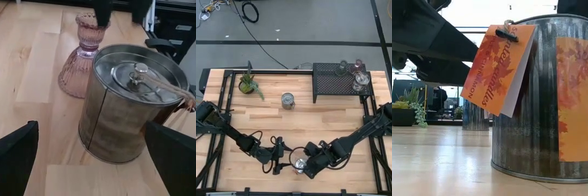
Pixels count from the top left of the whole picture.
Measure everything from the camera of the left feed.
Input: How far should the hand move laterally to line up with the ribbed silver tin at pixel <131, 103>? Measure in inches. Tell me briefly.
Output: It's 1.0 inches to the right.
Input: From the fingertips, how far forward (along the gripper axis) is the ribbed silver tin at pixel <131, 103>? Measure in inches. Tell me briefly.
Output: Roughly 0.6 inches.
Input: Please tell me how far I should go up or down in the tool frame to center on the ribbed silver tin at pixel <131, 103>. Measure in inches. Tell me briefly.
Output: It's 0.5 inches up.
